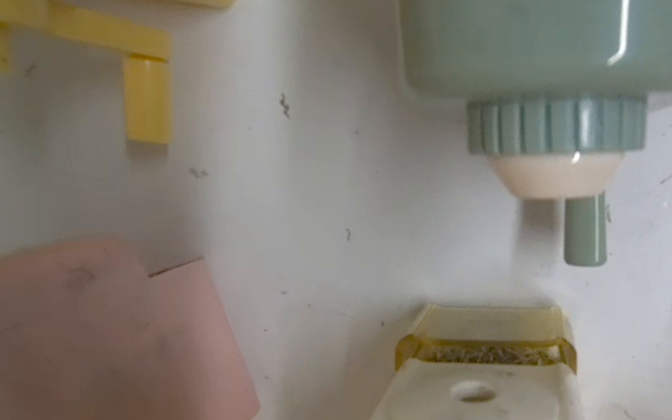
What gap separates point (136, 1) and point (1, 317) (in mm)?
97

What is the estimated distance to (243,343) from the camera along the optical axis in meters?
0.193

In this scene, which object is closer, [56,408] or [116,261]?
[56,408]

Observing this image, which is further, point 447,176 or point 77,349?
point 447,176

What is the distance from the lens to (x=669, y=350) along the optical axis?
0.479ft

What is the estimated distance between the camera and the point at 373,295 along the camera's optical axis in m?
0.177

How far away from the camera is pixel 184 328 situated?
16.8cm

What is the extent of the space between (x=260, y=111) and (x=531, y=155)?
10.6cm

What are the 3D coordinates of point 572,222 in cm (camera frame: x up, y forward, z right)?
(-0.2, 13.3, 5.9)

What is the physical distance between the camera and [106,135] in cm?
20.0

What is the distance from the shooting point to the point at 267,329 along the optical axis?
0.190 meters

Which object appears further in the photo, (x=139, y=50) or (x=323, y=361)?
(x=323, y=361)

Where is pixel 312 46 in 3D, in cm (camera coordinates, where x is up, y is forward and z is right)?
(4.2, 17.5, -0.4)

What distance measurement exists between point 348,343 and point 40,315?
80mm

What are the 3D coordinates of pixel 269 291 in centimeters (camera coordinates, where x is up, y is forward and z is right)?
(-2.5, 18.8, -1.9)

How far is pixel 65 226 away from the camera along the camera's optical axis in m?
0.208

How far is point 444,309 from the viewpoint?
0.535ft

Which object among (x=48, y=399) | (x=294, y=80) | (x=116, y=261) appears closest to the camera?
(x=48, y=399)

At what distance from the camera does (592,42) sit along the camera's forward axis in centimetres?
8.0

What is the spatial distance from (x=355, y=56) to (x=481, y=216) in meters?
0.055

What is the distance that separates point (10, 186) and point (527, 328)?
6.56 inches

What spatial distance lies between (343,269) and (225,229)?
0.125 feet

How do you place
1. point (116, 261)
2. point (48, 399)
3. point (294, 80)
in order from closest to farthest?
1. point (48, 399)
2. point (116, 261)
3. point (294, 80)
